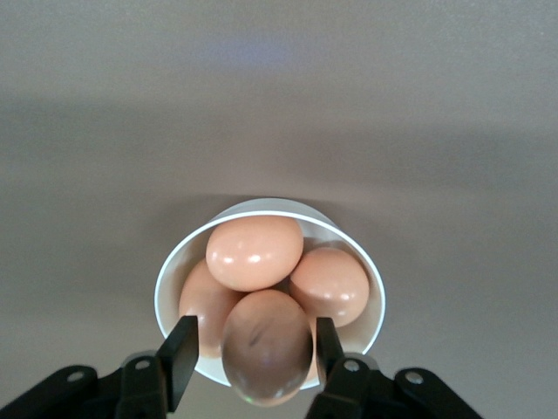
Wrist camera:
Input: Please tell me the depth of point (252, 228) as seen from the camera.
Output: 16.2 cm
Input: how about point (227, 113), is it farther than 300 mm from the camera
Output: no
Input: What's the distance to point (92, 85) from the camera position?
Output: 17.3 cm
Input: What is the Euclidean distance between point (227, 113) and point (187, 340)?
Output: 11.2 cm
